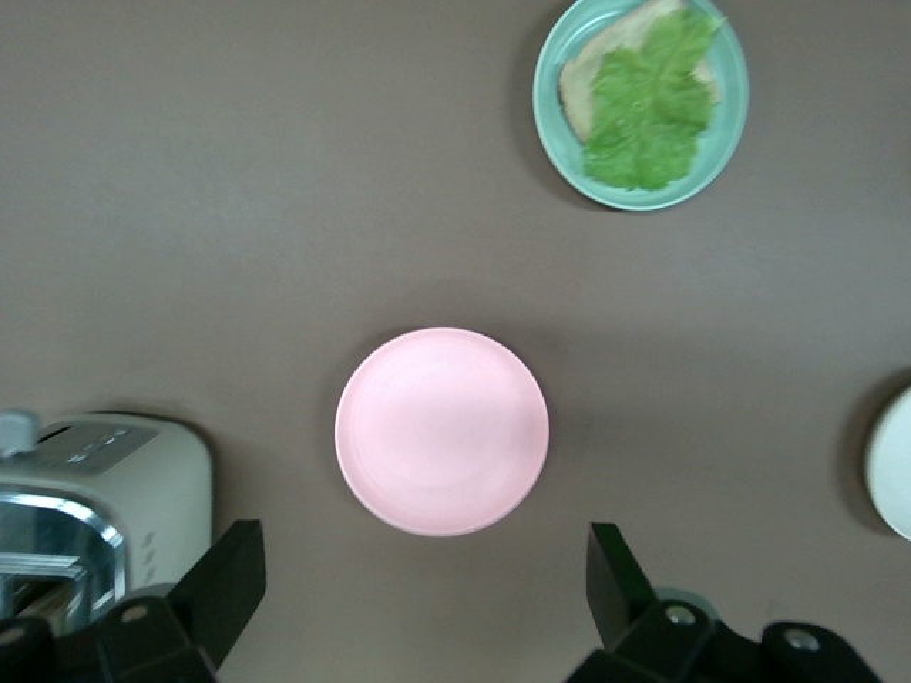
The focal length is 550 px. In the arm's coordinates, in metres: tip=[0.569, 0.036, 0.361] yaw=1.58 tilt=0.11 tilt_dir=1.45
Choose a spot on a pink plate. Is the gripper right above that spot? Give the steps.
Pink plate: at (443, 431)
Going straight down, the gripper lands at: (408, 375)
Error right in the picture ≈ 0.032 m
Error up in the picture ≈ -0.057 m
Picture right, in the arm's axes = (cos(yaw), sin(yaw)) = (cos(1.58), sin(1.58)) = (-0.009, 1.000)
Picture up, in the arm's axes = (-sin(yaw), cos(yaw)) = (-1.000, -0.009)
Move = error right × picture right + error up × picture up = 0.032 × (-0.009, 1.000) + (-0.057) × (-1.000, -0.009) = (0.057, 0.033) m
Target = tip + move = (0.569, 0.036) + (0.057, 0.033) = (0.626, 0.069) m
Distance to move = √(0.057² + 0.033²) = 0.066 m
Lined up (within 0.02 m)? 0.066 ≥ 0.02, so no
